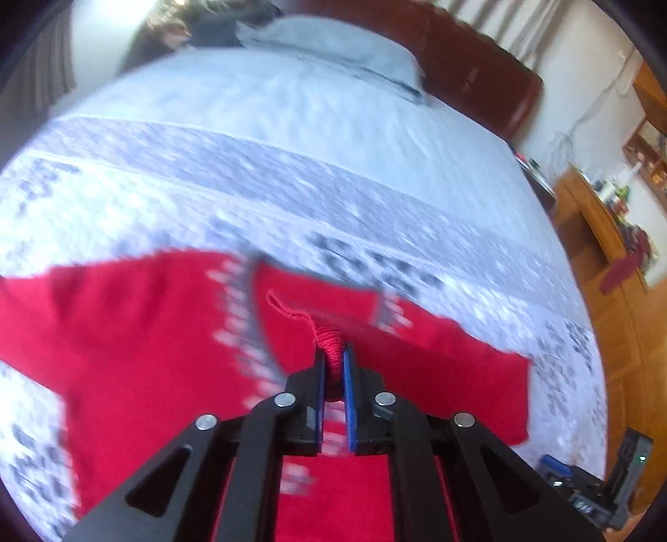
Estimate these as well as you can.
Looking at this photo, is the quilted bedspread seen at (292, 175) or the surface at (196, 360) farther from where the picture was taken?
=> the quilted bedspread seen at (292, 175)
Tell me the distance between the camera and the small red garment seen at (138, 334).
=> 185 mm
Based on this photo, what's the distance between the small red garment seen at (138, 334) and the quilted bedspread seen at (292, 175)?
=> 310 mm
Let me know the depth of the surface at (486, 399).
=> 256 mm
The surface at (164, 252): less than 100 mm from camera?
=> no
